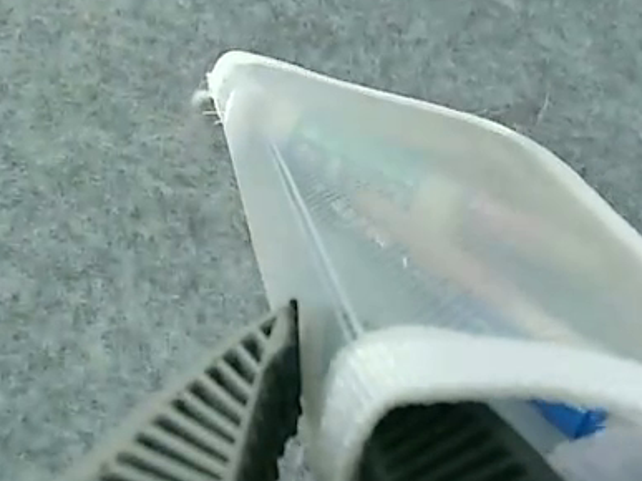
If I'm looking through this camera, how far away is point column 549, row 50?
12.0 in.

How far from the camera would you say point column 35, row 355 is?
9.8 in.

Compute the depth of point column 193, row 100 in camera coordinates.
11.1 in.

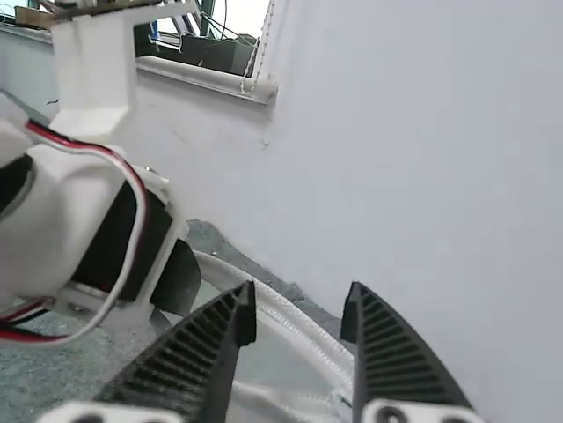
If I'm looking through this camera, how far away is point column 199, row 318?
4.2 in.

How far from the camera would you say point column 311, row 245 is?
21.1 in.

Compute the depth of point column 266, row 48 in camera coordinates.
22.8 in.

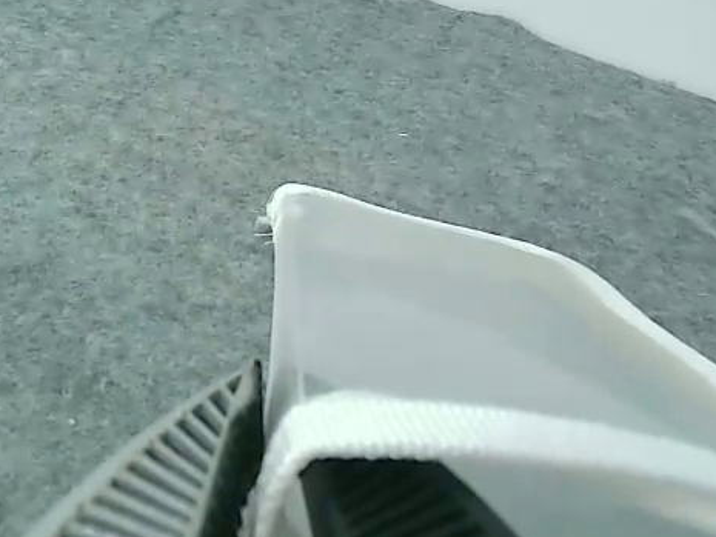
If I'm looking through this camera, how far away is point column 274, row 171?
13.5 in.

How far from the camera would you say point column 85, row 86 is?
14.2 in.

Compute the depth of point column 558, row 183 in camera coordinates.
15.1 in.

